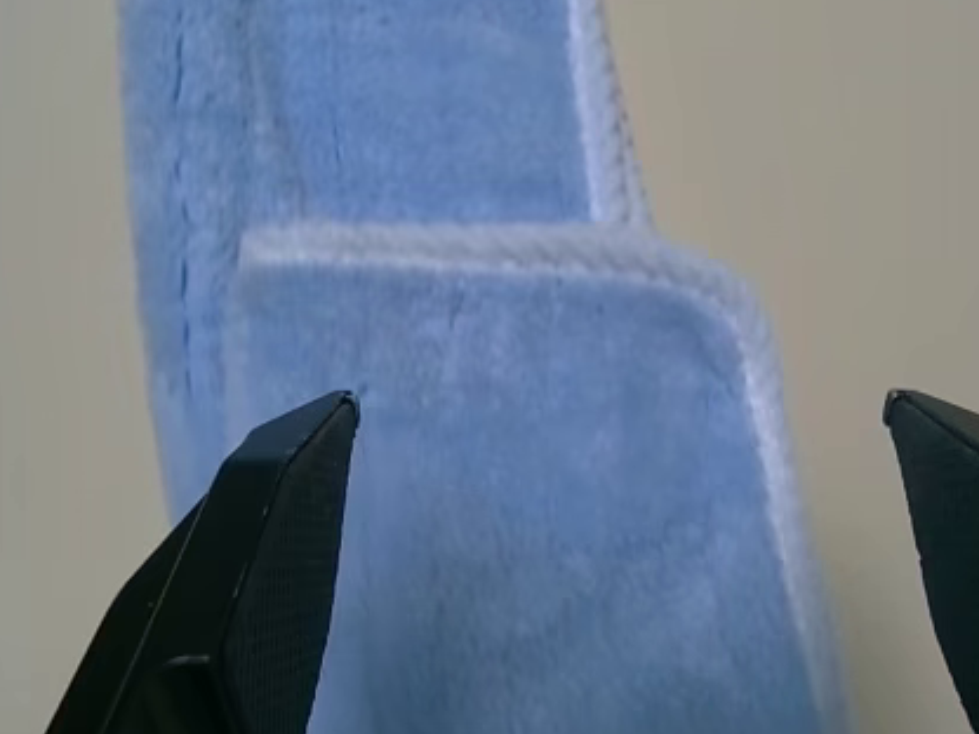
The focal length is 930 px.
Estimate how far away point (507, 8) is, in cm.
21.8
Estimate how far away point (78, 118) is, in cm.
21.2
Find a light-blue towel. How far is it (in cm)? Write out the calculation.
Pixel: (387, 196)
Opposite edges: (151, 388), (727, 277)
Size in the image = √((727 − 151)² + (388 − 277)²) = 587 px
Physical size ≈ 13.5 cm
Distance from the camera = focal length × physical size ÷ size in the image = 930 × 13.5 ÷ 587 = 21.4 cm
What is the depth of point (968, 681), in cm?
10.0
